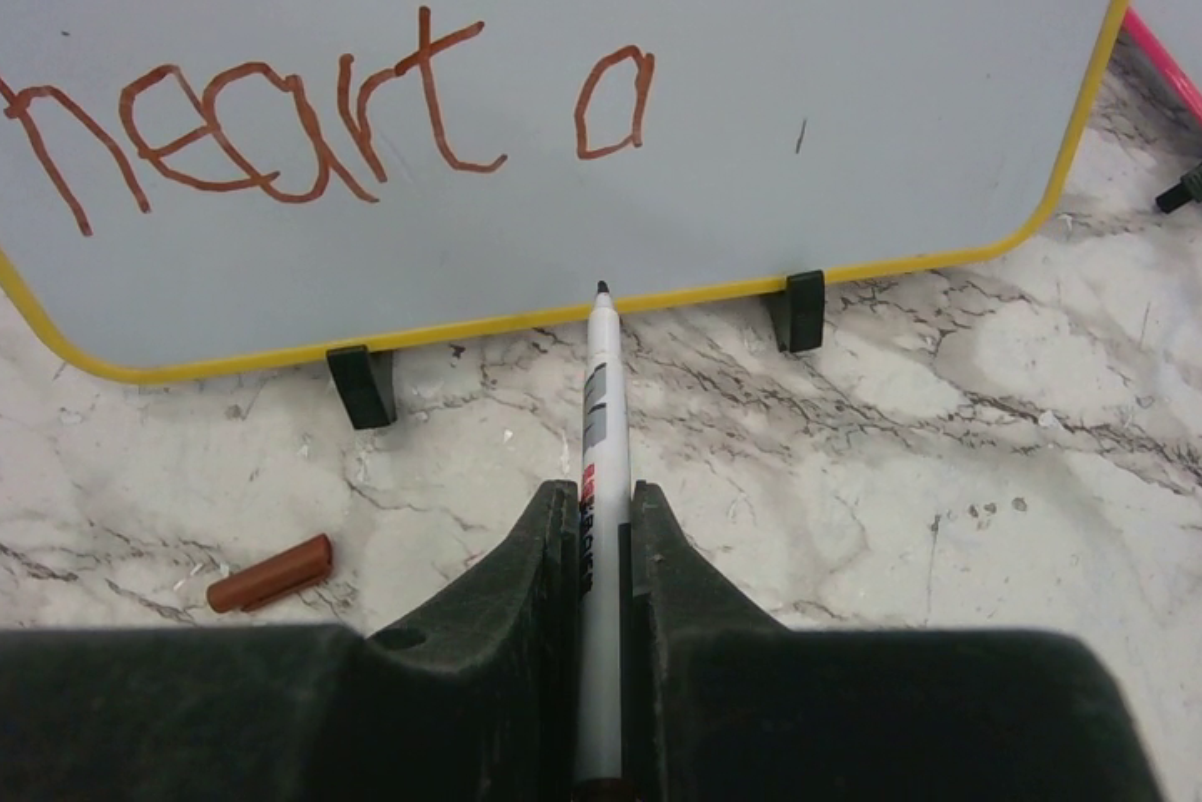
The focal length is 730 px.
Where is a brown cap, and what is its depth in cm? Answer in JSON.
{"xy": [289, 572], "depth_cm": 24.6}
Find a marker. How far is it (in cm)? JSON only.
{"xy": [603, 508], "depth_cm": 13.5}
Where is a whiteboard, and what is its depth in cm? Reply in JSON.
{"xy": [686, 151], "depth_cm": 22.3}
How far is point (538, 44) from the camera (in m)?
0.20
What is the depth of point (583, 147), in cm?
21.7
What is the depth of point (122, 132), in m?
0.20
